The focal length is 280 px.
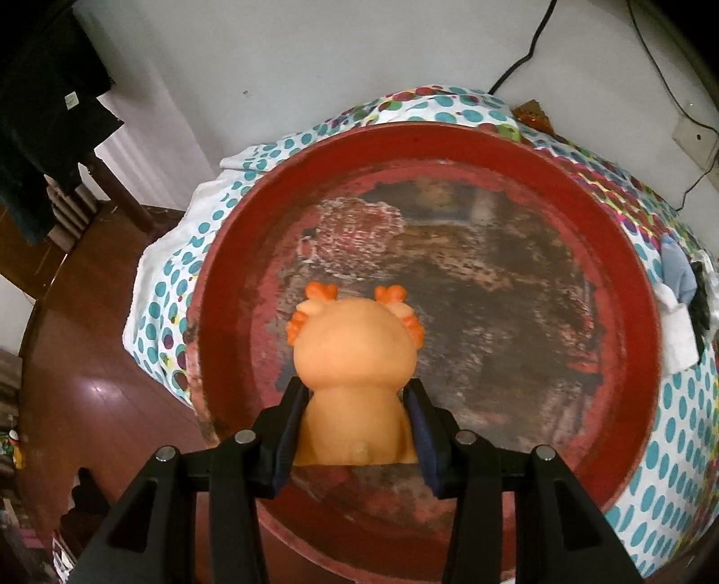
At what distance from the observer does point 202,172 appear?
0.68 m

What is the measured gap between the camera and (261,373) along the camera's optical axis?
159 millimetres

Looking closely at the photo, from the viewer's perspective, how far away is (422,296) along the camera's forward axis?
0.561 ft

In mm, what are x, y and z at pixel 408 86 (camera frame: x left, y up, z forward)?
(-79, 330, 301)

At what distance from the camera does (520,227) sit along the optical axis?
18.7 cm

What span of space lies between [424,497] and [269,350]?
0.13 m

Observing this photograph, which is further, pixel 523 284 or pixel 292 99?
pixel 292 99

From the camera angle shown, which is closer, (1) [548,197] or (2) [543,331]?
(2) [543,331]

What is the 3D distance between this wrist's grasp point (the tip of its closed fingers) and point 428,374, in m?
0.05

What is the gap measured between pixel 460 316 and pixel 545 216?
0.445 feet

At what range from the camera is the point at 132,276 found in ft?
3.22

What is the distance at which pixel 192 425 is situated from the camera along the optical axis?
2.342 feet

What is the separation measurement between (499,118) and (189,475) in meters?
0.38

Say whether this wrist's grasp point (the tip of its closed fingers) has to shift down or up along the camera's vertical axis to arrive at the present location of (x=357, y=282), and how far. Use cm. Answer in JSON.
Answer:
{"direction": "up", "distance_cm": 5.3}

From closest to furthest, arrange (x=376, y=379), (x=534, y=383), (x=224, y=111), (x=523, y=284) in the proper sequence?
(x=376, y=379), (x=534, y=383), (x=523, y=284), (x=224, y=111)

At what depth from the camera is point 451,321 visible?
162mm

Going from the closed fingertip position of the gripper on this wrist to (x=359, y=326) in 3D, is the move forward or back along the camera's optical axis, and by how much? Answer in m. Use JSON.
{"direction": "back", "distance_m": 0.029}

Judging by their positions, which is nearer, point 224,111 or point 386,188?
point 386,188

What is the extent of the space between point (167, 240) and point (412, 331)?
481 millimetres

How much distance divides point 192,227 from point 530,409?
534 mm

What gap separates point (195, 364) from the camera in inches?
4.90

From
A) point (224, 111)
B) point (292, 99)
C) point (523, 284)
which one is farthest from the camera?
point (224, 111)

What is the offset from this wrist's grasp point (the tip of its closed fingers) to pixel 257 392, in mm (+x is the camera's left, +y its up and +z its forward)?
(58, -14, 23)

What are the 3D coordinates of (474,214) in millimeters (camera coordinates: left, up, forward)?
(-95, 76, 195)

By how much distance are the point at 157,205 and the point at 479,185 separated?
1378mm

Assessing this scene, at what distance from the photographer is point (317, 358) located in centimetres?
9.9

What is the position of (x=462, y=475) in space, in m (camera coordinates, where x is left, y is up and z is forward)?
(-0.029, -0.045, 0.061)
